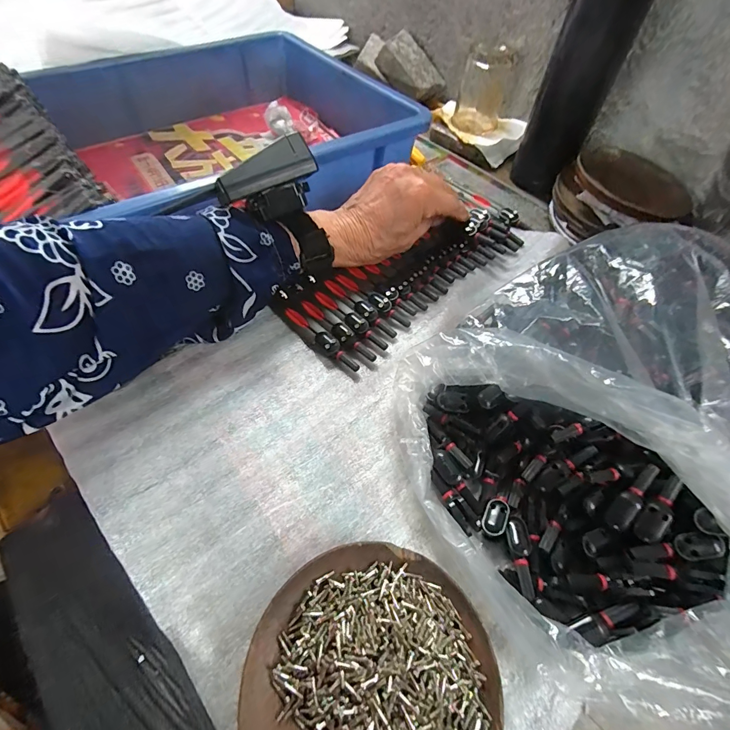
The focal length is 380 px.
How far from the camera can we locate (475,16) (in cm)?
46.2

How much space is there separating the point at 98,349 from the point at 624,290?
0.323m

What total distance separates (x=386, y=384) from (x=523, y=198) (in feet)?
1.017

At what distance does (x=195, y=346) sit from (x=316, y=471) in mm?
138

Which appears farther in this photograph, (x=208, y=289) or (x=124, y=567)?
(x=208, y=289)

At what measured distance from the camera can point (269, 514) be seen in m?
0.226

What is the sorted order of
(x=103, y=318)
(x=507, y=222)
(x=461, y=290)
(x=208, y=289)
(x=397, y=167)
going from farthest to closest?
(x=507, y=222)
(x=461, y=290)
(x=397, y=167)
(x=208, y=289)
(x=103, y=318)

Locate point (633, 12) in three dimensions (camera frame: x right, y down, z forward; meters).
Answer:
(0.229, -0.300, 0.324)

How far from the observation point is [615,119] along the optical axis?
412mm

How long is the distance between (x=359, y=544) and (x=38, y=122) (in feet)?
1.246

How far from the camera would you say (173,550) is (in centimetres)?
21.1

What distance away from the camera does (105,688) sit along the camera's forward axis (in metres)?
0.174

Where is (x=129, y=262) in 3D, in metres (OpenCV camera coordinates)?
(-0.131, -0.057, 0.211)

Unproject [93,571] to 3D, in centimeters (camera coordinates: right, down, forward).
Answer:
(-14.0, 10.7, 19.7)

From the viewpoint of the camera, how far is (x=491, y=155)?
0.468 metres

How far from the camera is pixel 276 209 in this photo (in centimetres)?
26.3

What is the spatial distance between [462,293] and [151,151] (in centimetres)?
39.7

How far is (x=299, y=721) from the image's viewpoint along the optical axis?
168mm

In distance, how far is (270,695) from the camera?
0.565ft

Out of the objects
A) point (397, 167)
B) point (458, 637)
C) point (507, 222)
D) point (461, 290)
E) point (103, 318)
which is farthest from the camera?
point (507, 222)

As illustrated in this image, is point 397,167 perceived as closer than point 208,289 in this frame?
No

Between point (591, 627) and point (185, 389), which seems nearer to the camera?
point (591, 627)

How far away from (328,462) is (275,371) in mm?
83
